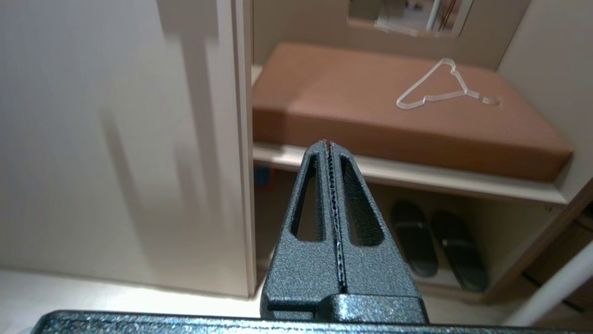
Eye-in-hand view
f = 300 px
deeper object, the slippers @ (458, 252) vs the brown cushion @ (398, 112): slippers
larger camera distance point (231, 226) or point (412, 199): point (412, 199)
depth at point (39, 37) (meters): 0.418
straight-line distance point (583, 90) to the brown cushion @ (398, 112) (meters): 0.368
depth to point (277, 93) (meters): 0.660
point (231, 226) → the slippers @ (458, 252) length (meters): 0.675
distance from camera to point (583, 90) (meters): 0.592
